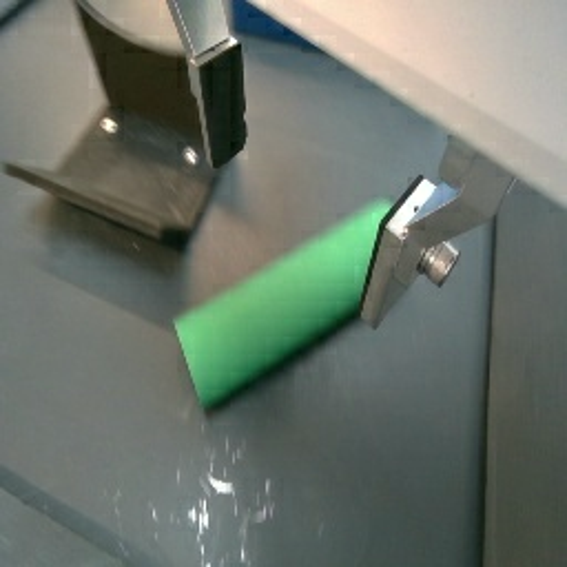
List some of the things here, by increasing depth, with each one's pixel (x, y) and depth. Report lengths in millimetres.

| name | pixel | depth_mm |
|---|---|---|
| green cylinder | [233, 339] | 189 |
| black metal bracket | [142, 165] | 271 |
| blue object | [246, 18] | 352 |

